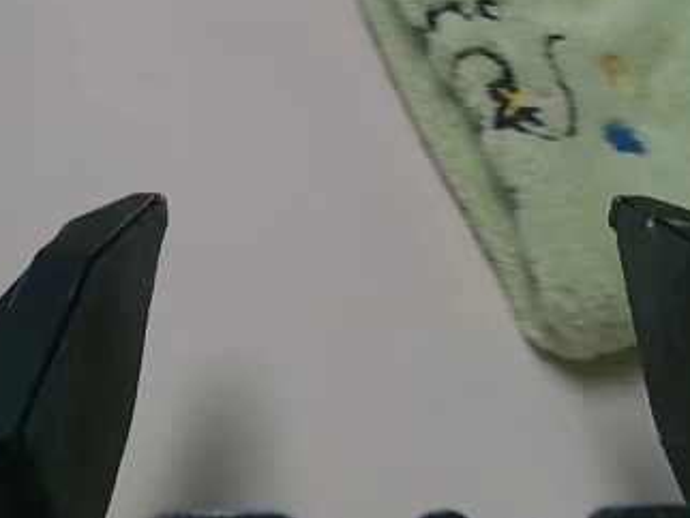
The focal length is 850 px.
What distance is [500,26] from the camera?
20.8cm

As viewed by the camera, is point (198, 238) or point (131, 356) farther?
point (198, 238)

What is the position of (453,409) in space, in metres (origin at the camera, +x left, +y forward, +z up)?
(-0.019, 0.159, -0.027)

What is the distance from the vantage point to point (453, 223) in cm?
18.2

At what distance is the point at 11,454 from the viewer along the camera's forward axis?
0.280ft

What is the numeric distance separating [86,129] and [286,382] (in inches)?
2.81

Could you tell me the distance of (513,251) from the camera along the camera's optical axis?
178 mm

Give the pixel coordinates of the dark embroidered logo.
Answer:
(502, 73)

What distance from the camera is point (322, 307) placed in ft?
0.542

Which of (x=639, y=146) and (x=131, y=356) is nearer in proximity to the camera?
(x=131, y=356)

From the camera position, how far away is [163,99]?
0.187 meters

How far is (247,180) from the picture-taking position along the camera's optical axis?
179 mm

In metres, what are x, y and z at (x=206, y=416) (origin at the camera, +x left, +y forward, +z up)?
(0.024, 0.150, -0.027)

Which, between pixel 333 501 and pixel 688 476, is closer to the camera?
pixel 688 476

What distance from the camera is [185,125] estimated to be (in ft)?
0.604

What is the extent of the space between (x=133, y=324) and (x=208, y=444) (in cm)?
3.5

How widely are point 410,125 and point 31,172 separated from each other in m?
0.085
